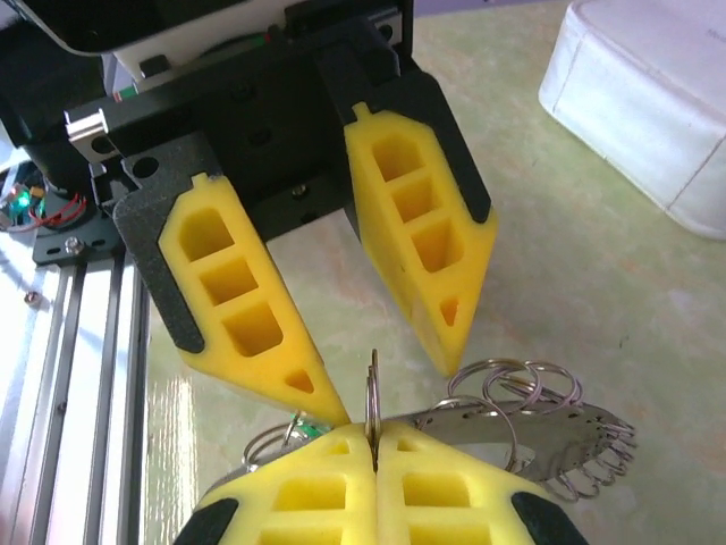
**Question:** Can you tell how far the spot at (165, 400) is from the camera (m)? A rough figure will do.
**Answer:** 0.29 m

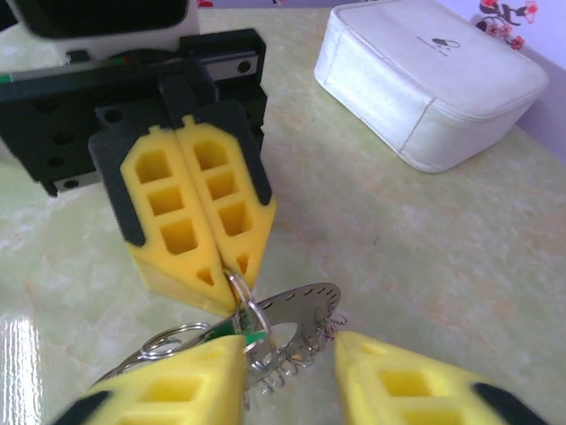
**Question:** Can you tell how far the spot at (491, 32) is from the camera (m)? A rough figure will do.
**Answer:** 0.59 m

